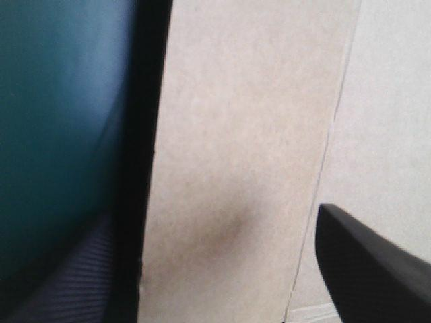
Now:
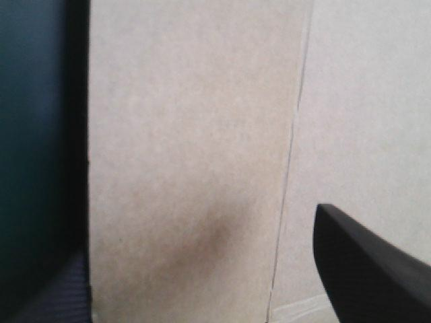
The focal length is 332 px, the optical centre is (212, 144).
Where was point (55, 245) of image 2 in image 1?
on the gripper
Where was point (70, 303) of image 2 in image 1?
on the gripper
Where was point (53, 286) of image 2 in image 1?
on the gripper
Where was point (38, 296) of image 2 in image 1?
on the gripper
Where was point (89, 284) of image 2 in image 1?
on the gripper
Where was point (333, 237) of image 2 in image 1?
on the gripper
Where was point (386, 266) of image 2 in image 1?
on the gripper
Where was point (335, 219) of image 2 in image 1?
on the gripper
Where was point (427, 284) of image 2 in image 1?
on the gripper
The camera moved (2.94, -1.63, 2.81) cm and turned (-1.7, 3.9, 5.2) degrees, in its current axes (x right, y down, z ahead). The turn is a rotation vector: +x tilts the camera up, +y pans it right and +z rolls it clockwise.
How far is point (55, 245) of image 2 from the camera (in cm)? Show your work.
In image 1: it moves with the camera, so can't triangulate
Estimated depth ≈ 10.4 cm
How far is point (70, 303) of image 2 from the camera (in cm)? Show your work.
In image 1: it moves with the camera, so can't triangulate
Estimated depth ≈ 8.2 cm
